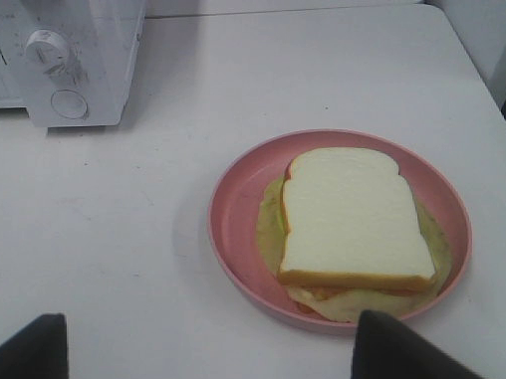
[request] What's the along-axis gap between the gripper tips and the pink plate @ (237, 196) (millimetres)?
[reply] About 336 millimetres
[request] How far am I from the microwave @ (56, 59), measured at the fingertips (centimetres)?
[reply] About 39.5 centimetres
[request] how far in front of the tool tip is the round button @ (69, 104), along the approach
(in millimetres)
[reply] About 416 millimetres
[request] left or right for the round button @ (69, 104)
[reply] Left
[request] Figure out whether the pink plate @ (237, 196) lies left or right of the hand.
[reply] Right
